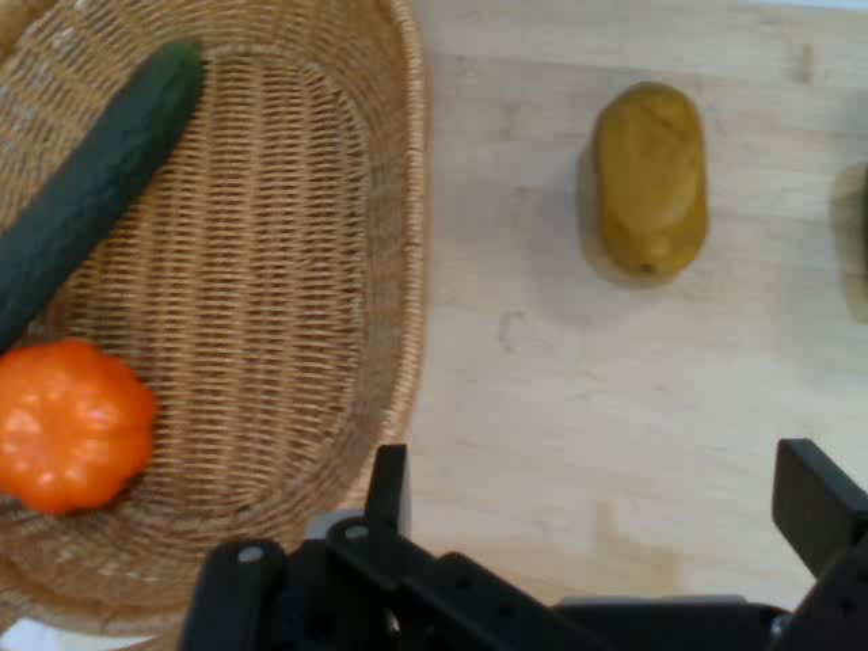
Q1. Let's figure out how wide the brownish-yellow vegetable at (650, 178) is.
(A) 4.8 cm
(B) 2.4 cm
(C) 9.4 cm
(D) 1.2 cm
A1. (A) 4.8 cm

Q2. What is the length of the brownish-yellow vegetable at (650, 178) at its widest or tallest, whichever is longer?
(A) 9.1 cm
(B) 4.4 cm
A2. (A) 9.1 cm

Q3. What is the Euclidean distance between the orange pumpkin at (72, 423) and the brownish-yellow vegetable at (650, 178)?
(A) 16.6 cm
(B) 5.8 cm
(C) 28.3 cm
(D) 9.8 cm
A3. (C) 28.3 cm

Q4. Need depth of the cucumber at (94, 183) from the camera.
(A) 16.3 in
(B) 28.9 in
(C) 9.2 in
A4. (A) 16.3 in

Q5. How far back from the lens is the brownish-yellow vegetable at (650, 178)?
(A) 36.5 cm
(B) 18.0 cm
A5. (A) 36.5 cm

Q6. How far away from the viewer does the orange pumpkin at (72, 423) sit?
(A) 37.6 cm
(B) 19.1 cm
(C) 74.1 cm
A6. (A) 37.6 cm

